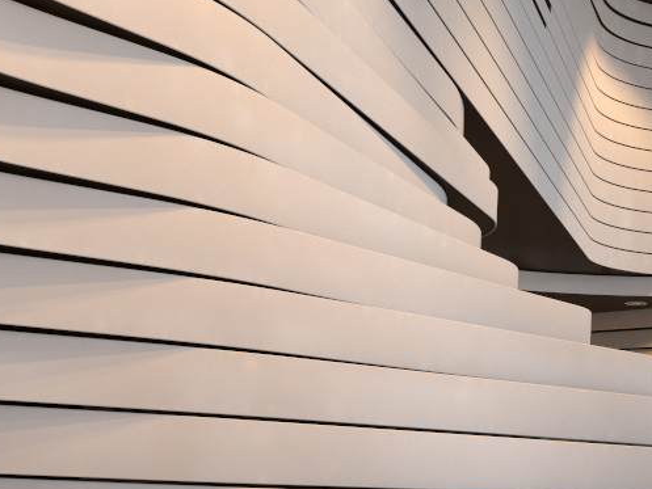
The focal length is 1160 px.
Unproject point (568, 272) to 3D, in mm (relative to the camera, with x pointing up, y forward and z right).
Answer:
(-261, 10487, 2125)

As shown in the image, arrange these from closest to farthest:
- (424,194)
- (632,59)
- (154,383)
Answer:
(154,383) → (424,194) → (632,59)

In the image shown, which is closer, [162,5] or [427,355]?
[162,5]

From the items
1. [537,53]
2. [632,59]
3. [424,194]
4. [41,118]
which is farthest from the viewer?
[632,59]

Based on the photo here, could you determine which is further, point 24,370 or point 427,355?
point 427,355

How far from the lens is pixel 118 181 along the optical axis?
2.85 m

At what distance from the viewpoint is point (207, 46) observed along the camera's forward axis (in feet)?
10.1

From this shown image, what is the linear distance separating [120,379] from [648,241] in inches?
326

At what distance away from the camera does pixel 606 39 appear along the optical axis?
1033 centimetres

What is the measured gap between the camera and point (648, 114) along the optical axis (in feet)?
34.8

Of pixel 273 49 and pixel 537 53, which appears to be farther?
pixel 537 53

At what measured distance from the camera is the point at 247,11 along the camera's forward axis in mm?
3259

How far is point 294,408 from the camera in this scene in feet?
10.3

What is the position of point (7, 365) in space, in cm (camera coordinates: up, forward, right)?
(-29, 274, -77)

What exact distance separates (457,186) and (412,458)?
2.00m

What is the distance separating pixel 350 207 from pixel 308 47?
497mm

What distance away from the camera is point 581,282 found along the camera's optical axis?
10.5 m

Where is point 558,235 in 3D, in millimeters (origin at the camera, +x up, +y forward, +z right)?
(50, 8883, 1714)

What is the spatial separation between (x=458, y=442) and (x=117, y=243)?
1255mm

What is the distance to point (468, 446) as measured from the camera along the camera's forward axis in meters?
3.50

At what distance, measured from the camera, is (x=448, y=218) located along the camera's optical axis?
15.0 feet

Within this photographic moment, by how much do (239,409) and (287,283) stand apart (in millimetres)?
402

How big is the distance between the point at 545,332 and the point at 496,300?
36 centimetres
